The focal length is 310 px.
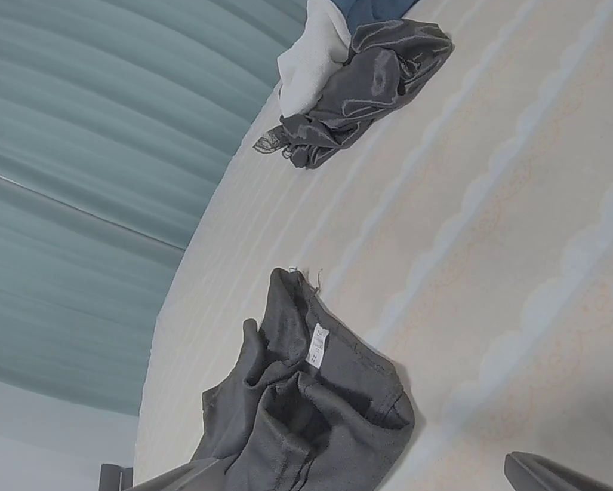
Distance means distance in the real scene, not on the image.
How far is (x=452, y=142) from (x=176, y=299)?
1.205 m

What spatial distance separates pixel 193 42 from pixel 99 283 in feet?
4.710

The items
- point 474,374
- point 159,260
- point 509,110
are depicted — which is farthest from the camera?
point 159,260

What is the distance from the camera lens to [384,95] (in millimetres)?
283

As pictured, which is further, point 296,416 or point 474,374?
point 296,416

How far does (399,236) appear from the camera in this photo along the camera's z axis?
0.207 meters

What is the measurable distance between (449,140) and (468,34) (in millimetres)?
136

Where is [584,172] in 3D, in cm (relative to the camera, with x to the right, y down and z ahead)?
(12.6, -4.1, 11.0)

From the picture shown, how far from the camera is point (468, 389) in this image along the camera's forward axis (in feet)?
0.381

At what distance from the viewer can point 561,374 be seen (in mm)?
85

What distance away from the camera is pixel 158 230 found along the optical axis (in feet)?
5.678

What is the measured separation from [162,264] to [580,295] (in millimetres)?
1989

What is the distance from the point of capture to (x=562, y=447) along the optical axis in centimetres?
7.2

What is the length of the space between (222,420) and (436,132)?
13.40 inches

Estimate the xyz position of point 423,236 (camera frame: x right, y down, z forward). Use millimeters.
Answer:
(73, -7, 187)

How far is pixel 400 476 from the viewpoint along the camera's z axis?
0.398 ft

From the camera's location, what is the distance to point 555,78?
0.144 metres

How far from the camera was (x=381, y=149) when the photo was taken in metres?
0.280

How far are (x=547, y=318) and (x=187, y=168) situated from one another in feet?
5.735

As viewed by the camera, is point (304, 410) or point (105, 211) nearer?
point (304, 410)

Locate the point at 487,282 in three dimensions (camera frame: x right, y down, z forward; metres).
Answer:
(0.087, 0.016, 0.133)

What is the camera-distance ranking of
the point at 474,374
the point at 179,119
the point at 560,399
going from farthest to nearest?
the point at 179,119
the point at 474,374
the point at 560,399

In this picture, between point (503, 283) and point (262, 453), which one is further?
point (262, 453)
